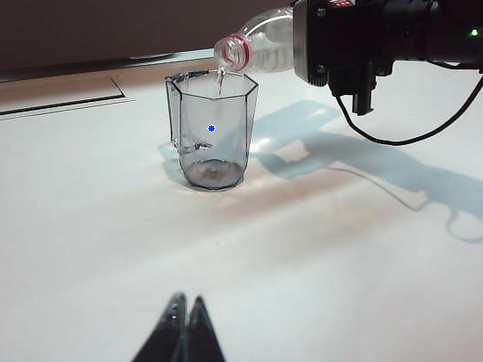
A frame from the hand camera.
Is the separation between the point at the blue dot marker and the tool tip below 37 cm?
Yes.
